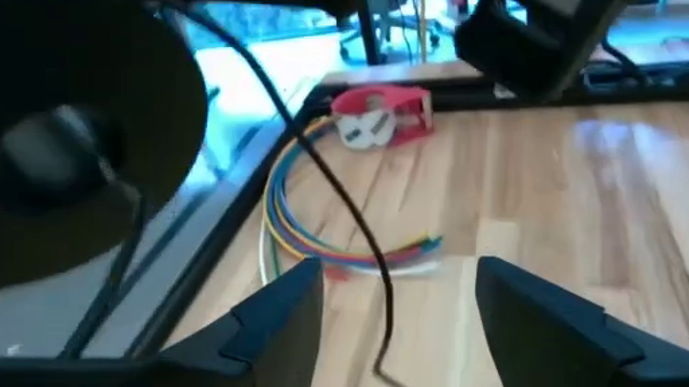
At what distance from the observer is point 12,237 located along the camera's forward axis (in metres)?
0.092

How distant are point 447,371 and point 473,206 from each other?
0.630 feet

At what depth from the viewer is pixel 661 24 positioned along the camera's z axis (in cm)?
236.9

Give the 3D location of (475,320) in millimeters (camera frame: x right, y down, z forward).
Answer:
(108, 105, 354)

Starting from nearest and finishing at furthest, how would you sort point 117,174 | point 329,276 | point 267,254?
point 117,174 → point 329,276 → point 267,254

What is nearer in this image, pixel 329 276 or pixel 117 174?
pixel 117 174

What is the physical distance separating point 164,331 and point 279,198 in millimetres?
197

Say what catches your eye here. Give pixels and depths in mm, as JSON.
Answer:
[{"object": "red tape dispenser", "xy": [380, 113], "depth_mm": 569}]

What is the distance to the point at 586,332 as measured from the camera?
0.210 feet

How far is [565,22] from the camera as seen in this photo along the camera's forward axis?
0.094m

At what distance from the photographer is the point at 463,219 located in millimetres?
448

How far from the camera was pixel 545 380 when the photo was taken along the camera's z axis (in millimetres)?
70

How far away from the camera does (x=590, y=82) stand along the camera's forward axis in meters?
0.567

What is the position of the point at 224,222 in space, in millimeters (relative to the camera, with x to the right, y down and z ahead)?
(-141, 34, 513)

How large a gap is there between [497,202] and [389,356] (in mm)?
208

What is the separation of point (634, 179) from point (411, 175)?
234 millimetres

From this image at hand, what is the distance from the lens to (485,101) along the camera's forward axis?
1.969 ft

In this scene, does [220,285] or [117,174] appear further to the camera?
[220,285]
